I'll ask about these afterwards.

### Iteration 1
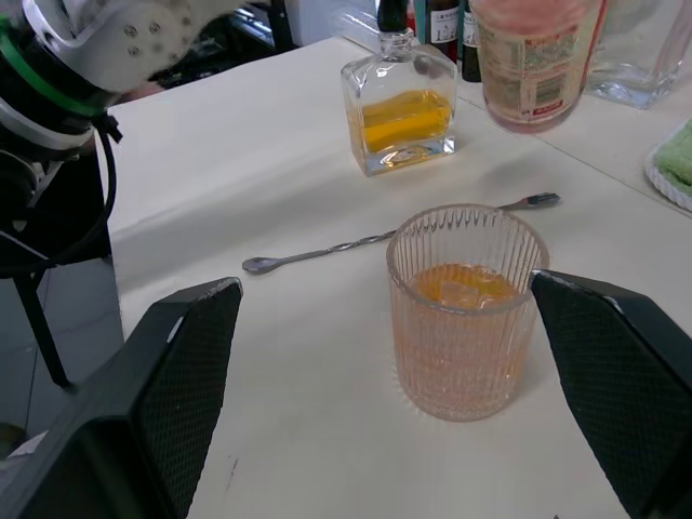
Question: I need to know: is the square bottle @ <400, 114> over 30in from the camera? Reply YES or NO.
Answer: NO.


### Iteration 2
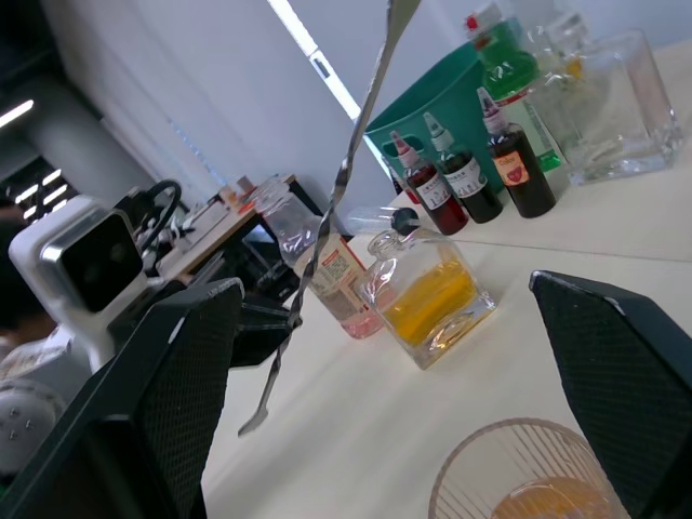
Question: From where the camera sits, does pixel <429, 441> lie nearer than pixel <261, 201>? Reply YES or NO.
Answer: YES.

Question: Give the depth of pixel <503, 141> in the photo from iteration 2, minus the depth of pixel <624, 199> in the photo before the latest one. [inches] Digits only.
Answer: 3.9

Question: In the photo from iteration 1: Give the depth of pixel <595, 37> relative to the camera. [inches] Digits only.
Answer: 9.4

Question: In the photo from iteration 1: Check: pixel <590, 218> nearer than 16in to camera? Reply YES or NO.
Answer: YES.

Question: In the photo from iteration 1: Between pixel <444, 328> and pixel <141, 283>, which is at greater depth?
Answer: pixel <141, 283>

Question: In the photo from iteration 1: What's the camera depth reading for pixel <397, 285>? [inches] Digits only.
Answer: 7.2

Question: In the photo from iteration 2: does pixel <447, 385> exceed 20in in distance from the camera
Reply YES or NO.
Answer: NO.

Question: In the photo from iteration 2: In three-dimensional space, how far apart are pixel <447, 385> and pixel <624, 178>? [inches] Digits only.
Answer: 10.6

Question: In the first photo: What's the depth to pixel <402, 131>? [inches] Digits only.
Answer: 15.0

